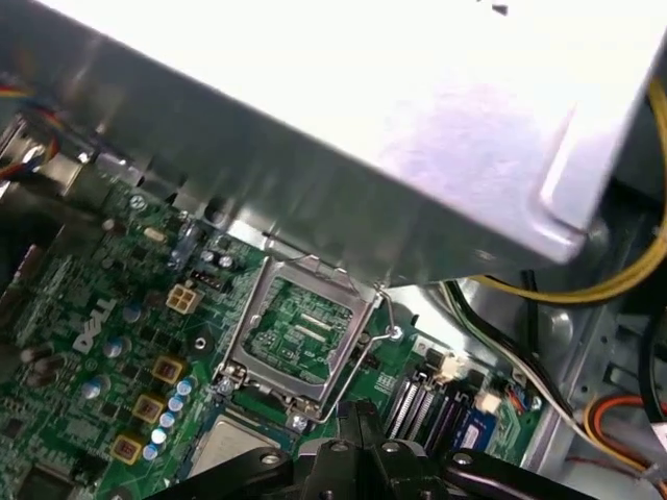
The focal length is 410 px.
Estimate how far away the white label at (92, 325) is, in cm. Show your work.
Actual span ≈ 2.5 cm
Endpoints: (79, 350), (106, 301)
Span in the image = √((106 − 79)² + (350 − 301)²) = 56 px
Depth = focal length × actual span ÷ span in the image = 410 × 2.5 ÷ 56 = 18.3 cm
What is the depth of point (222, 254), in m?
0.191
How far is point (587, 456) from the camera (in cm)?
20.2
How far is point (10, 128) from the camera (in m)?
0.151
